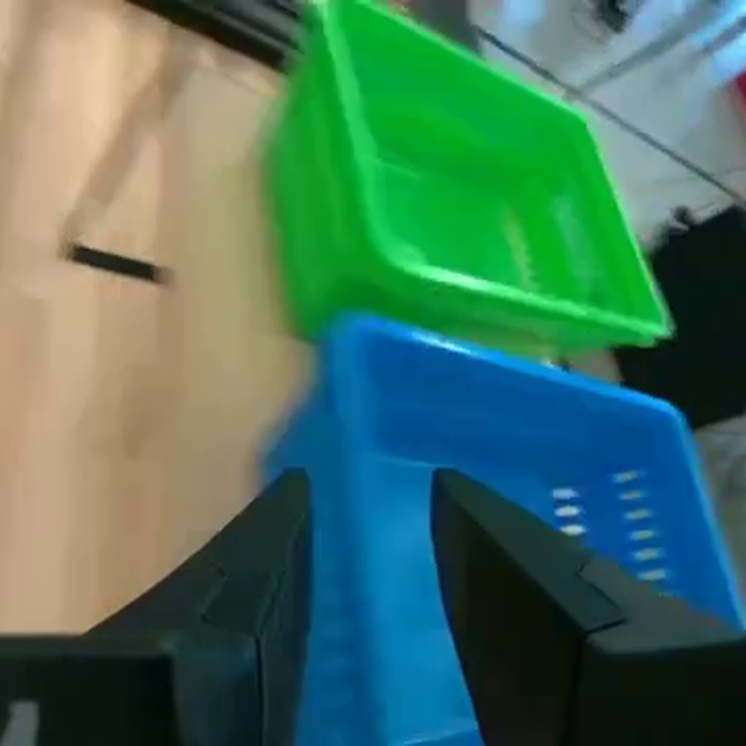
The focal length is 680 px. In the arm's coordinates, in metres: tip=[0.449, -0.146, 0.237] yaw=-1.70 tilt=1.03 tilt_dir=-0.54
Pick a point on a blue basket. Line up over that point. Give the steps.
Blue basket: pixel (425, 403)
Where the gripper would land: (25, 671)
Error right in the picture: about 0.059 m
Error up in the picture: about 0.057 m
Picture right, in the arm's axes = (cos(yaw), sin(yaw)) = (cos(-1.70), sin(-1.70)) = (-0.129, -0.992)
Picture up, in the arm's axes = (-sin(yaw), cos(yaw)) = (0.992, -0.129)
Move = error right * picture right + error up * picture up = 0.059 * (-0.129, -0.992) + 0.057 * (0.992, -0.129) = (0.049, -0.066) m
Target = tip + move = (0.449, -0.146) + (0.049, -0.066) = (0.498, -0.212) m
Length of the move = sqrt(0.049^2 + (-0.066)^2) = 0.082 m
Already lined up (within 0.02 m)? 0.082 >= 0.02, so no
